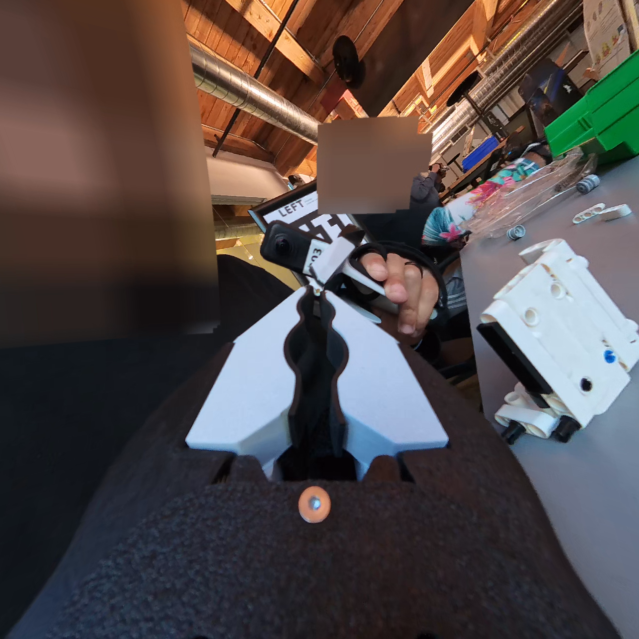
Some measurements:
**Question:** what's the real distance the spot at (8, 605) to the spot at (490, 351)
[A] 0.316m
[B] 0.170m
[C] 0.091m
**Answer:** A

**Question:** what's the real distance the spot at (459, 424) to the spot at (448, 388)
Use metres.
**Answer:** 0.012m.

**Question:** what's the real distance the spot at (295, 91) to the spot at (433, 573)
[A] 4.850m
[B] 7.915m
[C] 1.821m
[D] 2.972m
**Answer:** A

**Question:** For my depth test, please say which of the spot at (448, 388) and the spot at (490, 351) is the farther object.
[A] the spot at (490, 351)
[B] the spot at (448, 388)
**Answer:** A

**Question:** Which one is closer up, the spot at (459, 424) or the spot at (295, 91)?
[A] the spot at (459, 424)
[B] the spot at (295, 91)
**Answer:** A

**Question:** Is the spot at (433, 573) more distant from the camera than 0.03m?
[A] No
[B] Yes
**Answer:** B

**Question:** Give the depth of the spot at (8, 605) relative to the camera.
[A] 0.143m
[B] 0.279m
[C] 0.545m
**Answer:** A

